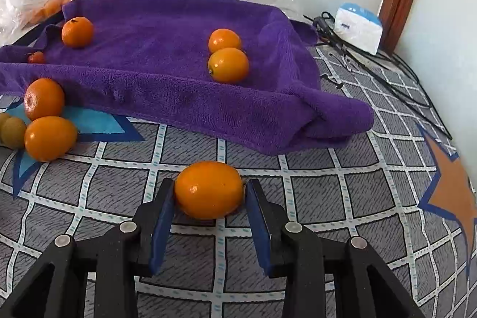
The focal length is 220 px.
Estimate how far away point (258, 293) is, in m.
0.090
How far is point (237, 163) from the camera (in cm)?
14.4
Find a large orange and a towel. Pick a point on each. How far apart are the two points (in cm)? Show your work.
Large orange: pixel (209, 188), depth ≈ 10.0 cm
Towel: pixel (143, 65), depth ≈ 20.4 cm
Offset across the image ≈ 11.0 cm
Depth offset = 20.4 − 10.0 = 10.4 cm
Straight-line distance = √(offset across the image² + depth offset²) = √(11.0² + 10.4²) = 15.1 cm
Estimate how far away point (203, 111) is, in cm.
14.7
